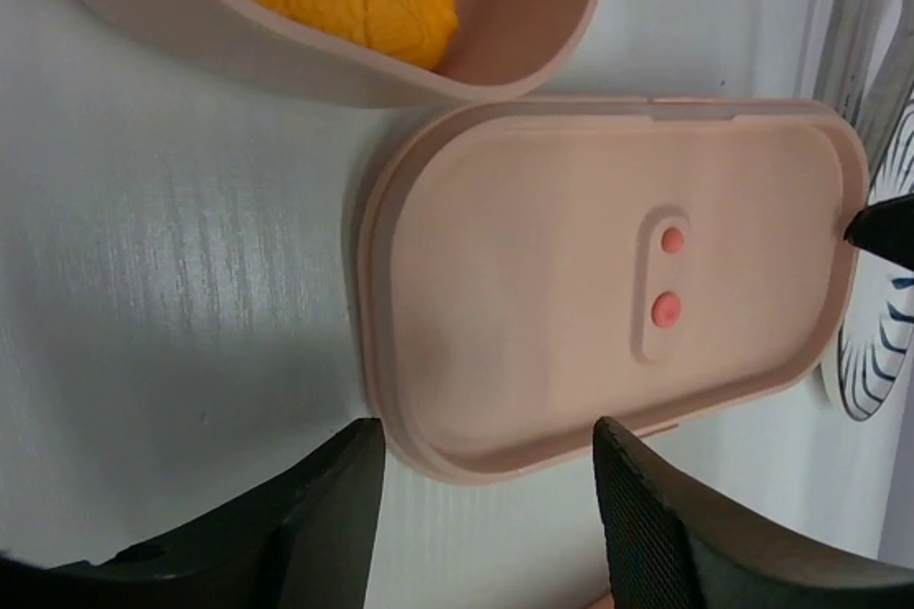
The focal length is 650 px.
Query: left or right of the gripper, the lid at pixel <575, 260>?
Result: Right, I think.
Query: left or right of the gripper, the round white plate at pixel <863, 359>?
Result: Right, I think.
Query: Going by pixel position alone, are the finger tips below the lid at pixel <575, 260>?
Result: Yes.
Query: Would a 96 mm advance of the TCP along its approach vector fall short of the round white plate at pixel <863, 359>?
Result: yes
